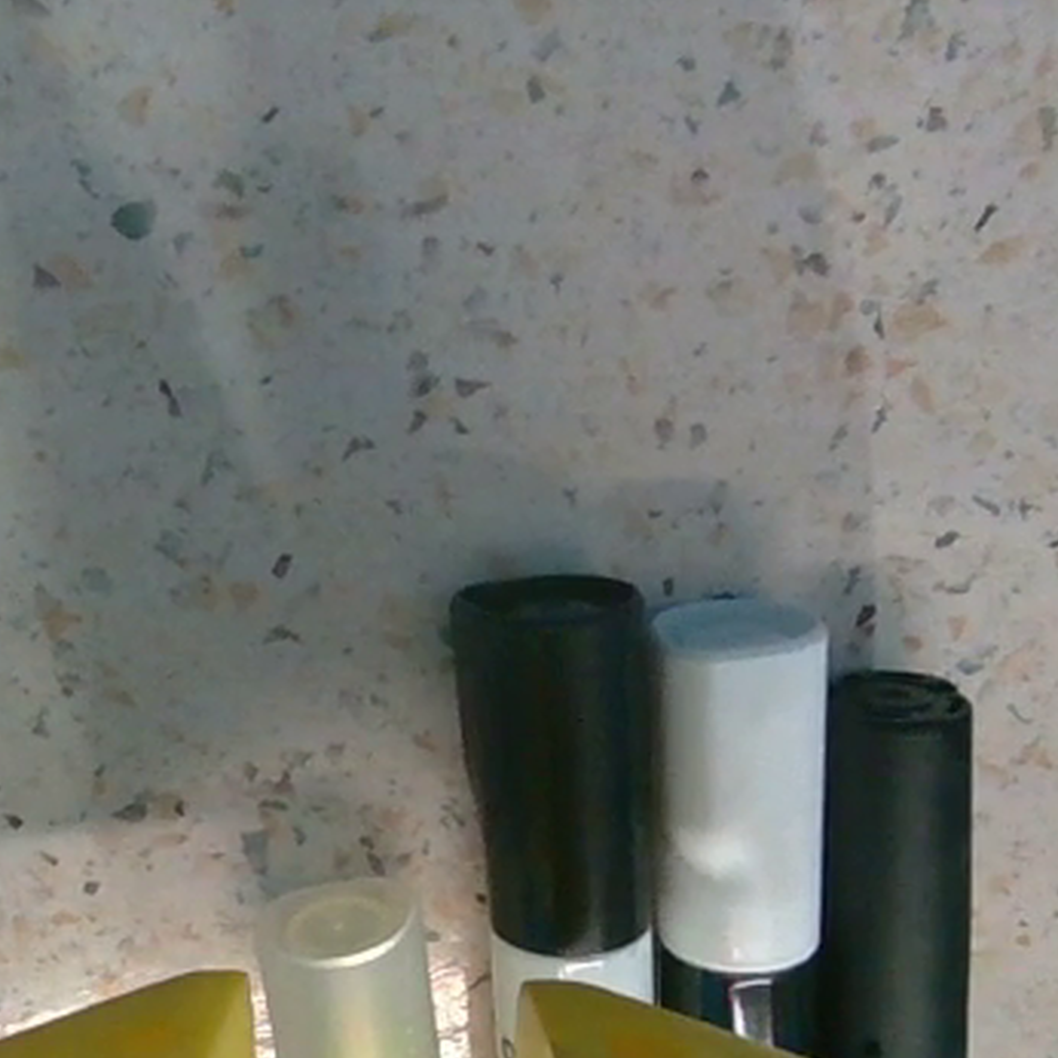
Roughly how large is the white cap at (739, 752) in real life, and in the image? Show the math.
Real span ~ 3.3 cm
Opposite edges: (739, 600), (739, 973)
Span in pixels = 973 - 600 = 373 px
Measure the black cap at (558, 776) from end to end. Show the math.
Real span ~ 3.3 cm
Opposite edges: (544, 576), (571, 954)
Span in pixels = sqrt((571 - 544)**2 + (954 - 576)**2) = 379 px
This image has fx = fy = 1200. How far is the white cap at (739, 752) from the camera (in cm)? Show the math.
Depth = focal length * real span / span in pixels = 1200 * 3.3 / 373 = 10.6 cm
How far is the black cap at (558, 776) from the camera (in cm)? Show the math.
Depth = focal length * real span / span in pixels = 1200 * 3.3 / 379 = 10.4 cm
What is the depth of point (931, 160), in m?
0.105
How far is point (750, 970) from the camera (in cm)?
10.7
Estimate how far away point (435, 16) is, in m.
0.096
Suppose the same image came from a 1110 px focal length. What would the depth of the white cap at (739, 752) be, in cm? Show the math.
Depth = focal length * real span / span in pixels = 1110 * 3.3 / 373 = 9.8 cm
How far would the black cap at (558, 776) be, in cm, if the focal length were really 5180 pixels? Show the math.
Depth = focal length * real span / span in pixels = 5180 * 3.3 / 379 = 45.1 cm
